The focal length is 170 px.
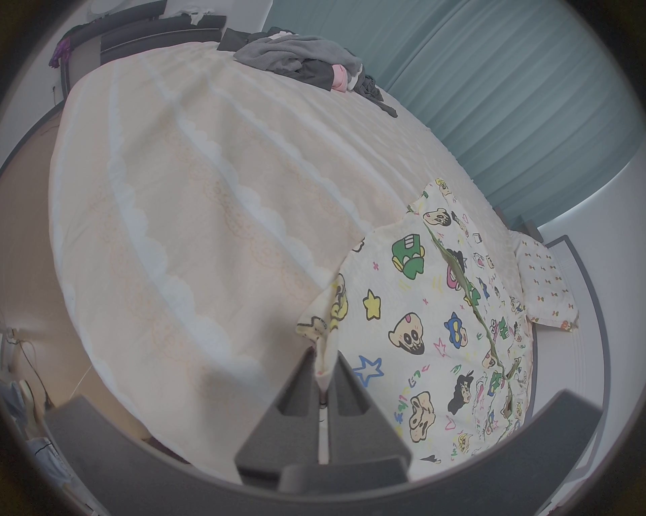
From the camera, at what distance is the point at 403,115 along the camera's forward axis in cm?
59.9

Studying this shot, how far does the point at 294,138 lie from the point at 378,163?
13.0cm

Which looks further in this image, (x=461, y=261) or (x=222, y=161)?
(x=461, y=261)

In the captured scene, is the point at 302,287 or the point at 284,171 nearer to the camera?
the point at 302,287

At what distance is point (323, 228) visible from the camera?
0.14 metres

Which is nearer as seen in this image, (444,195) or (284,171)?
(284,171)

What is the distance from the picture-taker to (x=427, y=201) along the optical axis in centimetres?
23.6

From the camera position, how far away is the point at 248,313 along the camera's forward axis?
91mm

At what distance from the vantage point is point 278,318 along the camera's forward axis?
0.10 meters

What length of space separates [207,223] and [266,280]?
5.3cm

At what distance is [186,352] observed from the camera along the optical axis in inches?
2.71

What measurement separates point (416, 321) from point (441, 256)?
94 millimetres

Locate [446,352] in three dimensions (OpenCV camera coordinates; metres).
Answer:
(0.131, 0.100, 0.145)

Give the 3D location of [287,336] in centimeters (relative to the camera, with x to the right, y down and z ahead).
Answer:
(-2.0, 4.5, 9.5)

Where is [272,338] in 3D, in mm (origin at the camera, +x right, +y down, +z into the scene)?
(-28, 46, 91)

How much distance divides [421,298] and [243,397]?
0.17 m

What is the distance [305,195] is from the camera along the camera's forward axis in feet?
0.48

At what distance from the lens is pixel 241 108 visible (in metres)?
0.16

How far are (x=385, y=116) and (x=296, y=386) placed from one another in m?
0.63

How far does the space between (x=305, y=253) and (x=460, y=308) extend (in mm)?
209

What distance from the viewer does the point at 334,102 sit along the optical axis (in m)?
0.29

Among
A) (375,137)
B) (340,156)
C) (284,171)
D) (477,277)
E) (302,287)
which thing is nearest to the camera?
(302,287)

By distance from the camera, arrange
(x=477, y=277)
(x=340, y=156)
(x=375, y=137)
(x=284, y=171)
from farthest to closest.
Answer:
(x=375, y=137)
(x=477, y=277)
(x=340, y=156)
(x=284, y=171)
